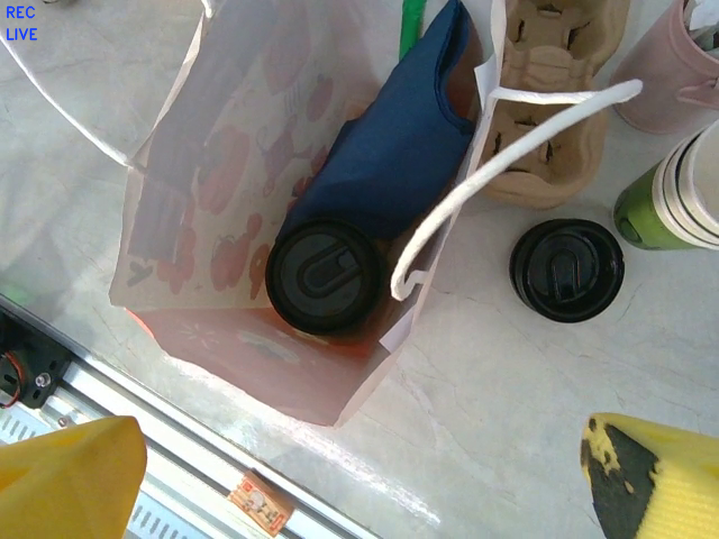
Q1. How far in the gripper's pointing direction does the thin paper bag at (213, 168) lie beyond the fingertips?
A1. Approximately 18.1 cm.

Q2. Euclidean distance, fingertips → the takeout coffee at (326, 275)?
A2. I'd put it at 23.2 cm.

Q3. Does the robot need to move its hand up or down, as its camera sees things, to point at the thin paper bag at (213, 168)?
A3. Up from the camera's view.

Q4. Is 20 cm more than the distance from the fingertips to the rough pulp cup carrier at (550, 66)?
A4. No

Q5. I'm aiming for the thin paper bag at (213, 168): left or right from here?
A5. Should be left.

